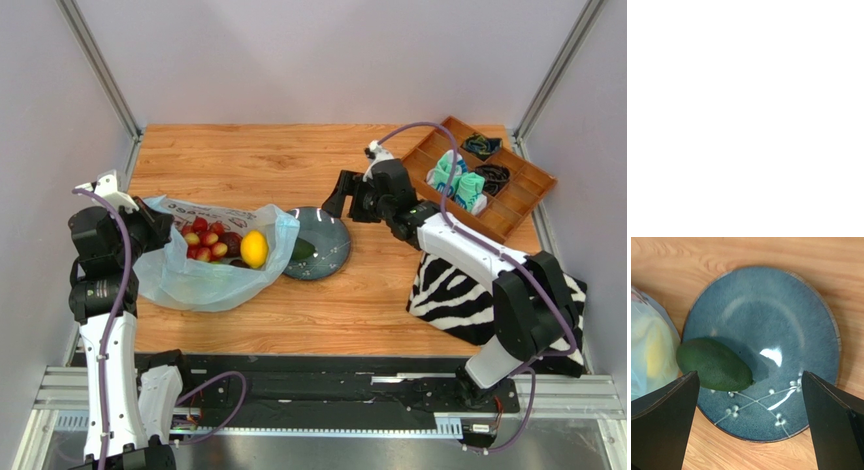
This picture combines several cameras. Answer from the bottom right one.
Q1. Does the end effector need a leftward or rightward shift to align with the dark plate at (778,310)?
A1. Right.

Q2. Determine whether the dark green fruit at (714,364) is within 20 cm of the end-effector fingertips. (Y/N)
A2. Y.

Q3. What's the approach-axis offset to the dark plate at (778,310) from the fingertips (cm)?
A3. 11.3 cm.

